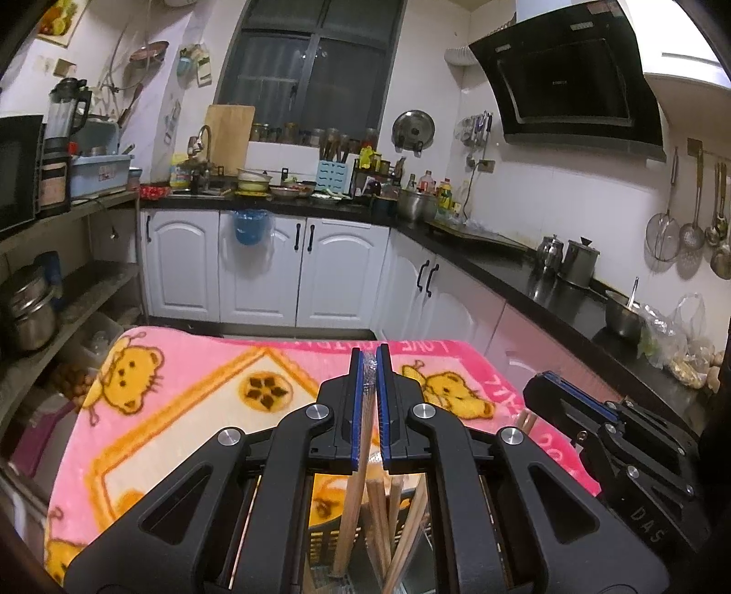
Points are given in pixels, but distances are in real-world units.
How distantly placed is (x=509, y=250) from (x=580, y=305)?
51.6 cm

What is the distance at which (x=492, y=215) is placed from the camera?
4.633ft

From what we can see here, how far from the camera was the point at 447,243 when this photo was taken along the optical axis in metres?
0.934

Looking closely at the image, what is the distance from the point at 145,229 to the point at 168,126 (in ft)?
2.355

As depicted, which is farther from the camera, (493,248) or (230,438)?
(493,248)

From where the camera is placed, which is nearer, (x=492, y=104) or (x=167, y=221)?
(x=167, y=221)

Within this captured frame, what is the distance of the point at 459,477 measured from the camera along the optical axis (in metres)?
0.050

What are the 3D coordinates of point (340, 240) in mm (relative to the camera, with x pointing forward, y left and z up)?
(1325, 121, 240)

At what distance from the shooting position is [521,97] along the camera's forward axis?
931 mm

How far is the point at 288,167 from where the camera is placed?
1.597 meters

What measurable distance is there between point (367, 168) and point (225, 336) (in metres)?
1.292

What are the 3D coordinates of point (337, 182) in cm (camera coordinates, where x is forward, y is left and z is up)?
(169.8, 17.9, 69.4)

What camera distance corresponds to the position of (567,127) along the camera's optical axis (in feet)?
2.595

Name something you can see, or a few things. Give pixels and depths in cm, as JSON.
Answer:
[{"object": "pink bear-print blanket", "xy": [183, 393], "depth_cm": 35.3}]

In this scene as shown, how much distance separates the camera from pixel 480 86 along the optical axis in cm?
143.5

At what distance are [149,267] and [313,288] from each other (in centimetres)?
87.4

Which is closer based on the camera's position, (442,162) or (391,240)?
(391,240)

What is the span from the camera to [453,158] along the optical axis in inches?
68.44
